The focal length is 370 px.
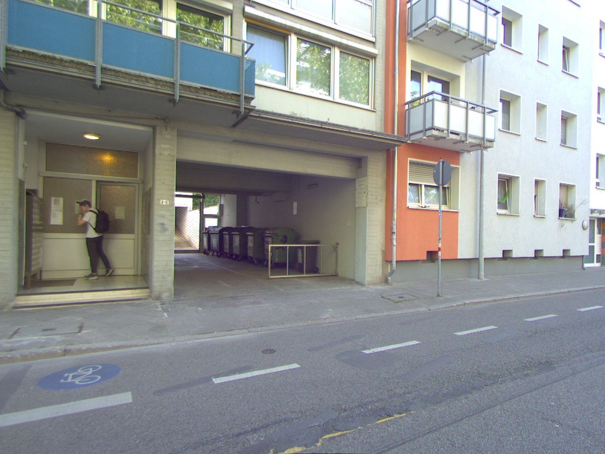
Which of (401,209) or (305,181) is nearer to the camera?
(401,209)

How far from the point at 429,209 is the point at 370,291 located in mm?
3493

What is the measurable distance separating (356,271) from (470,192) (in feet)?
15.7

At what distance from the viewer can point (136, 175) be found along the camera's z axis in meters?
9.76

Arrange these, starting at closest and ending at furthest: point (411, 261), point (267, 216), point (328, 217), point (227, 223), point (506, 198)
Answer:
point (411, 261) → point (328, 217) → point (506, 198) → point (267, 216) → point (227, 223)

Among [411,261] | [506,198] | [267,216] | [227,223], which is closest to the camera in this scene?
[411,261]

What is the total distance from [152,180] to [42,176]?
316 centimetres

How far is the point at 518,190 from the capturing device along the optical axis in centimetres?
1282

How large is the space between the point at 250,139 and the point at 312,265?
503cm

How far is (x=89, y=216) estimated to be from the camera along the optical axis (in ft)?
28.9

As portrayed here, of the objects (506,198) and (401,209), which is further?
(506,198)

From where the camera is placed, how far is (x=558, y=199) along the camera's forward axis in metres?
14.1

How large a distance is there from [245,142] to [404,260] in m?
5.44

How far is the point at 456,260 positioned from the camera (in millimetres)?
11673

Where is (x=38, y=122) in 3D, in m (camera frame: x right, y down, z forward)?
(-5.18, -1.98, 7.69)

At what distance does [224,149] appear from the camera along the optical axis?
8795 millimetres

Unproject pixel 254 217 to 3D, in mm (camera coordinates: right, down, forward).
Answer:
(-2288, -449, 18124)

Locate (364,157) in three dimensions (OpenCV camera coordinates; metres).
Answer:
(1.68, -1.79, 9.99)

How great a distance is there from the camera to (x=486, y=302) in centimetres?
809

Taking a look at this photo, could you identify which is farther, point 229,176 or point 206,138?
point 229,176

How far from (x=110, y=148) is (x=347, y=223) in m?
6.49

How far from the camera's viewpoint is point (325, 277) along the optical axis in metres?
10.6

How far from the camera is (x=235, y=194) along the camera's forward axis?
19.3 m
